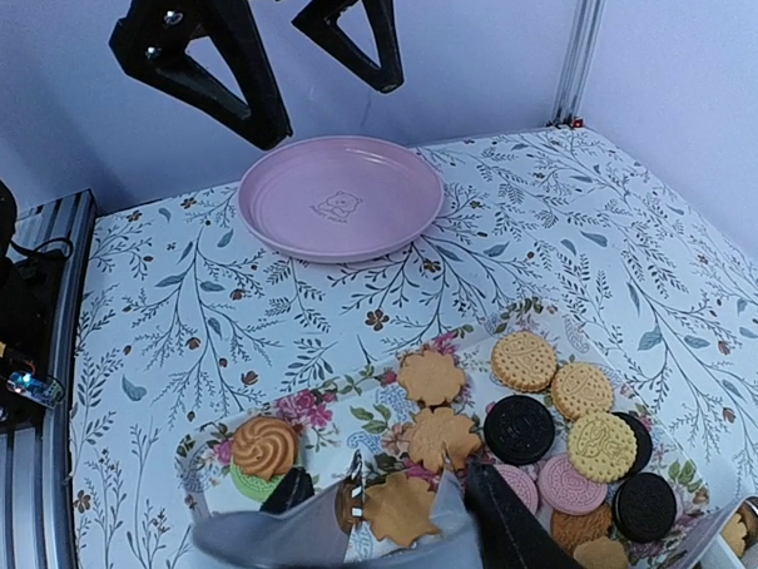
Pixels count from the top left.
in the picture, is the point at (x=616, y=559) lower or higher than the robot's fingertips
lower
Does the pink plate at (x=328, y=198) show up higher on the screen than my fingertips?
yes
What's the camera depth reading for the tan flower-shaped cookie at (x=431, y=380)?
about 27 cm
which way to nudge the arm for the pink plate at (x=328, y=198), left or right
left
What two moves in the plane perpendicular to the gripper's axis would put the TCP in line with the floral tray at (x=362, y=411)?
left: 2 cm and down: 11 cm
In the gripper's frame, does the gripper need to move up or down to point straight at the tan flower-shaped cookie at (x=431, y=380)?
down
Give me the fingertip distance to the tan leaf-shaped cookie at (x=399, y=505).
about 14 cm
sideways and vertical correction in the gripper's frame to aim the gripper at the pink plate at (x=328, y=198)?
left: 6 cm and down: 3 cm
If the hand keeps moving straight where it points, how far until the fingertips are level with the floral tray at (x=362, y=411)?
about 14 cm
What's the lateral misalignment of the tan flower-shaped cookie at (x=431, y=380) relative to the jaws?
right: 3 cm
